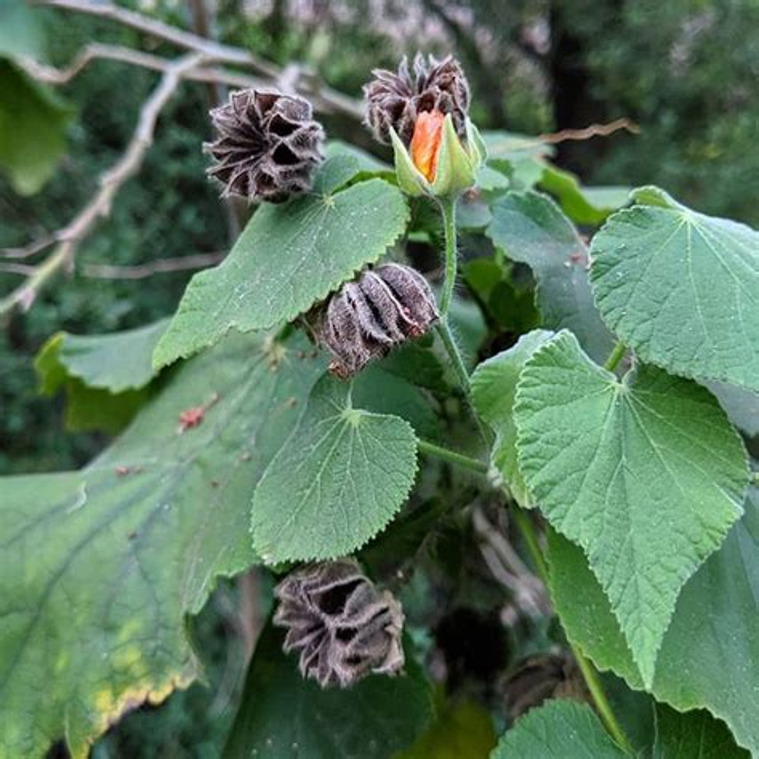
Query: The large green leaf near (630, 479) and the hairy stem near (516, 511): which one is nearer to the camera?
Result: The large green leaf is nearer the lens.
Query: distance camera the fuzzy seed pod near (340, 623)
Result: Close to 21.2 centimetres.
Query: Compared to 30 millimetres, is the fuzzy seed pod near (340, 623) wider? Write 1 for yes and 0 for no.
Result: 0
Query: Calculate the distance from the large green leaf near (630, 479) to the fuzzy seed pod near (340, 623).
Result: About 4.7 centimetres, straight-line.
